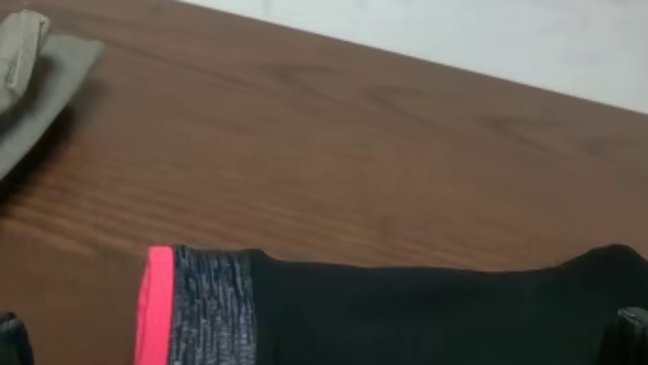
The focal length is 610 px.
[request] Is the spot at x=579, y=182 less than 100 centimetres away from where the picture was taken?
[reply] yes
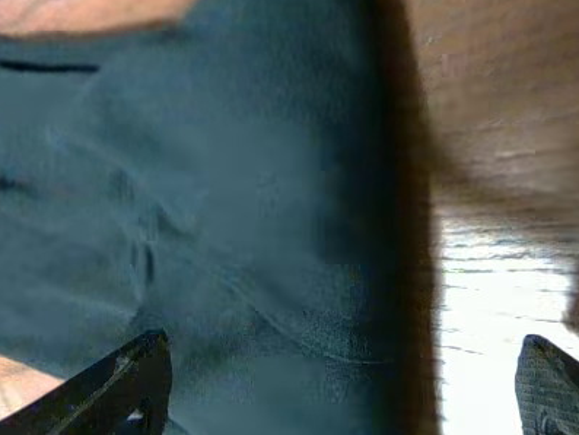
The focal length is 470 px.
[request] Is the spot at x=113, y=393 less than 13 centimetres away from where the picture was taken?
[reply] yes
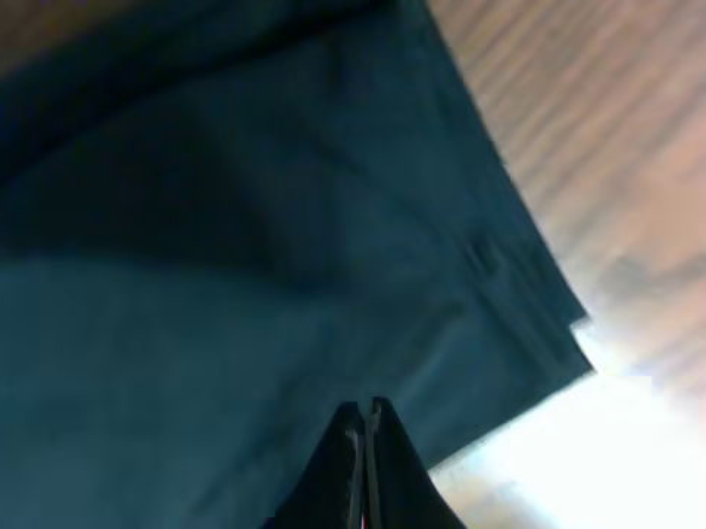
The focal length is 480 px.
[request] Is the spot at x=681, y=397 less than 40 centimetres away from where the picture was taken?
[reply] yes
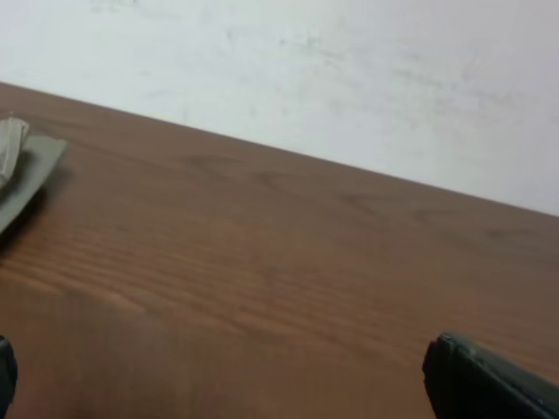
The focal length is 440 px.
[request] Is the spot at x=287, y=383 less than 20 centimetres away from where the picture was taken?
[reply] no
